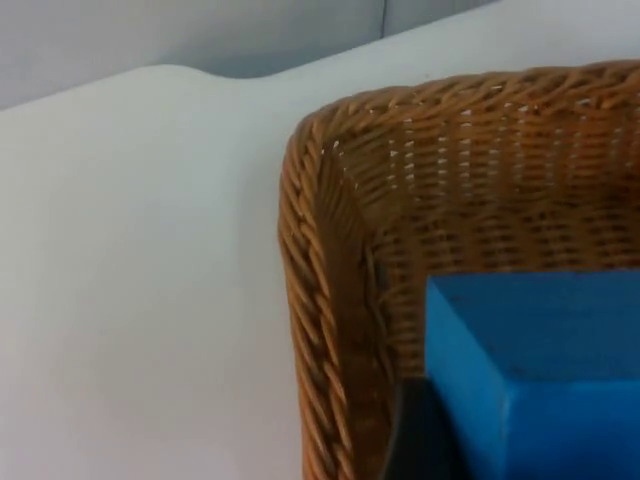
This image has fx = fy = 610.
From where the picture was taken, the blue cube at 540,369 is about 8cm away.
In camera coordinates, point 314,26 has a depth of 34cm.
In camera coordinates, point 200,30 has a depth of 31cm.
